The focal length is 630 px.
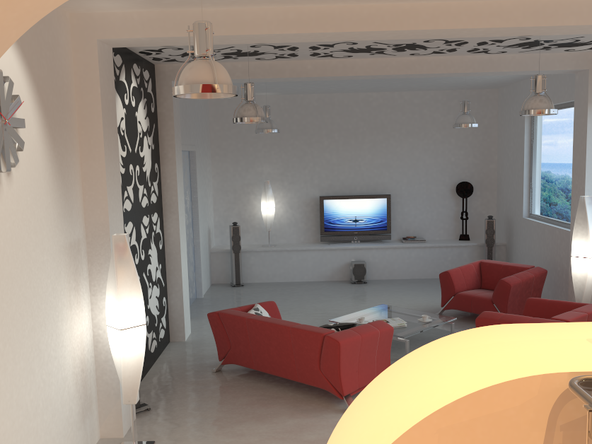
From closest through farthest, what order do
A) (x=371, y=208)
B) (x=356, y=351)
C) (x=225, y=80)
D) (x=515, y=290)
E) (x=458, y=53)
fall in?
1. (x=225, y=80)
2. (x=356, y=351)
3. (x=458, y=53)
4. (x=515, y=290)
5. (x=371, y=208)

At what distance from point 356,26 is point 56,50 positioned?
2272 mm

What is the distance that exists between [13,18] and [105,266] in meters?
3.39

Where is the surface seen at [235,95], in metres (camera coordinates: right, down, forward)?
(-0.36, -0.75, 3.73)

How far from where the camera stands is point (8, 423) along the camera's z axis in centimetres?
373

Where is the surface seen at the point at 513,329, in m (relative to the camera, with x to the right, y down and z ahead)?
(0.75, 0.37, 2.15)

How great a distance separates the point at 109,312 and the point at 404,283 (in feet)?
23.8

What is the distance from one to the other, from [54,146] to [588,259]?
6.04m

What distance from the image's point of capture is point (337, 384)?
226 inches

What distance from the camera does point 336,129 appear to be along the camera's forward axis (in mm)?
12050

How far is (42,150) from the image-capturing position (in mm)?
4364

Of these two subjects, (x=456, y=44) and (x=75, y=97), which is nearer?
(x=75, y=97)

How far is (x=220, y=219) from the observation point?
12263 mm

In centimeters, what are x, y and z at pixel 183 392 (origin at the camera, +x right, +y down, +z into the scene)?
(-114, 173, 632)

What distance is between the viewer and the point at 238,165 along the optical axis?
39.9ft

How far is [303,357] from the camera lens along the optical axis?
5923mm

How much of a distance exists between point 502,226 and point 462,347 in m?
10.3

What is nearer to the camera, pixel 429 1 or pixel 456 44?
pixel 429 1

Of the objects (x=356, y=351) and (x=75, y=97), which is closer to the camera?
(x=75, y=97)

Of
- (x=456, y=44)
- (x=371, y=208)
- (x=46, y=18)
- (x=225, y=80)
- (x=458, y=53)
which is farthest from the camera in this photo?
(x=371, y=208)

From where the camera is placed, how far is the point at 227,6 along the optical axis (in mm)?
4851

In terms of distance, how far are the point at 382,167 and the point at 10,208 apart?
29.5 feet

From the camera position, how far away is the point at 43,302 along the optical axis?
428 centimetres
